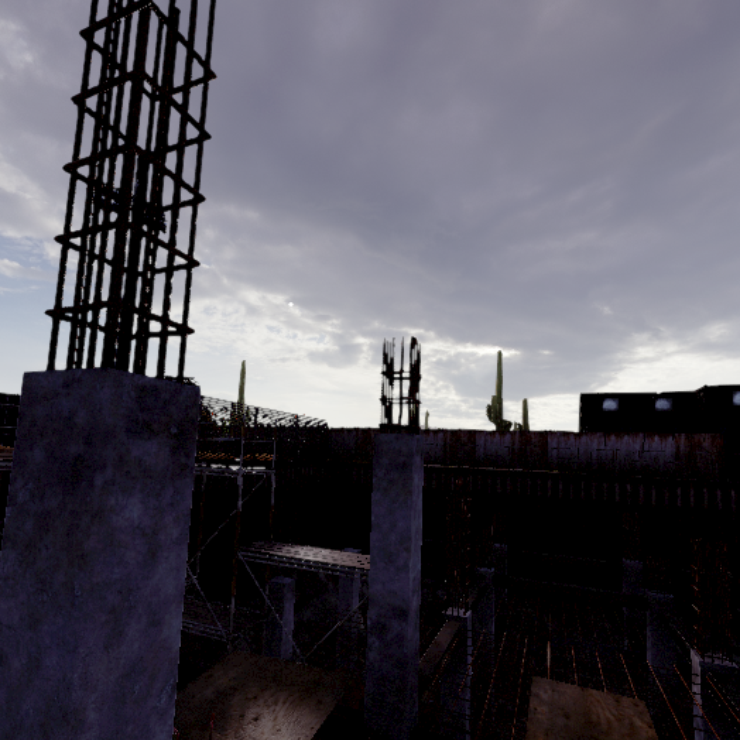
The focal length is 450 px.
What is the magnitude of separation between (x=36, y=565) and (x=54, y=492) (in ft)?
1.12

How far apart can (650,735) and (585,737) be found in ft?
3.30

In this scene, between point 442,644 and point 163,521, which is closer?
point 163,521

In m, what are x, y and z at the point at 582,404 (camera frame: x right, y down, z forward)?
(13.95, 2.45, 30.63)

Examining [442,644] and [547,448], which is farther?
[547,448]

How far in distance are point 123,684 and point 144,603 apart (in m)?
0.35

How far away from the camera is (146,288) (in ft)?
7.48

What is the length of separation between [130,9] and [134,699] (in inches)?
136

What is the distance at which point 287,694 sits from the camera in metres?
6.70

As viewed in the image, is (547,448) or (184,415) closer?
(184,415)

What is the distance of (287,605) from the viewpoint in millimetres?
12184

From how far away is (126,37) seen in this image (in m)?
2.45

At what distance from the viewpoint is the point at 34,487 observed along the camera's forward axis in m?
2.00

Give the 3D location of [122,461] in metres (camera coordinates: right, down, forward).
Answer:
(-1.15, 0.43, 2.00)

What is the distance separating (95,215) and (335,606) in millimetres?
21074

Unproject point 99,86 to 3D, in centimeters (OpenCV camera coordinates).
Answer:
(-142, -147, 241)

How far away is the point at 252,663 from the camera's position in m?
7.63

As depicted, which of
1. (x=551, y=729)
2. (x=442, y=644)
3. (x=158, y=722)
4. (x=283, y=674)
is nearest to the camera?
(x=158, y=722)

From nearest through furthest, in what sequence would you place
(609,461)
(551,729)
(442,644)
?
(551,729) < (442,644) < (609,461)

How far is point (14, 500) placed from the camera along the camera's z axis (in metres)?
2.04

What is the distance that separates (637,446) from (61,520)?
27872mm

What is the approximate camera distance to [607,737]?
20.2ft

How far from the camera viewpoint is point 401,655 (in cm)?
597
